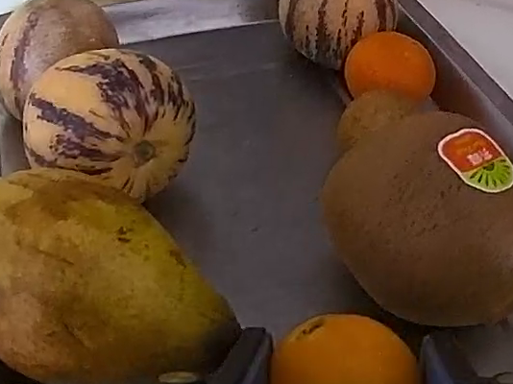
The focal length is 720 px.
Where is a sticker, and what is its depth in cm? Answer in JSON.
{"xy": [478, 159], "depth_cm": 18.5}
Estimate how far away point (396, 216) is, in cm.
18.4
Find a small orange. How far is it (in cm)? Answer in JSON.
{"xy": [390, 67], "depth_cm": 25.8}
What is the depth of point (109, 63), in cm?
19.8
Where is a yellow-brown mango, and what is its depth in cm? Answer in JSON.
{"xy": [70, 279], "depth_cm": 14.6}
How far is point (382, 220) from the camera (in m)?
0.186
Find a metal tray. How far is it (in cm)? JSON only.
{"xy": [243, 184], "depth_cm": 23.9}
